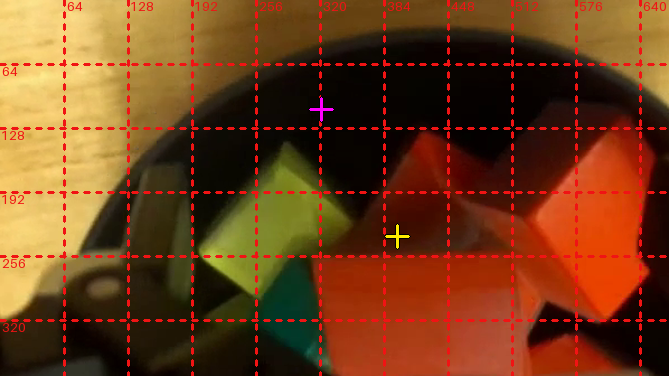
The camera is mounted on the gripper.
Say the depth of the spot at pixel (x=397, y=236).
It's 21.0 cm away.
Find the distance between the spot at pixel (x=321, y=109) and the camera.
The spot at pixel (x=321, y=109) sits about 23.3 cm away.
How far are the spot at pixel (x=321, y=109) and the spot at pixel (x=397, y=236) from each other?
Looks like 4.6 cm.
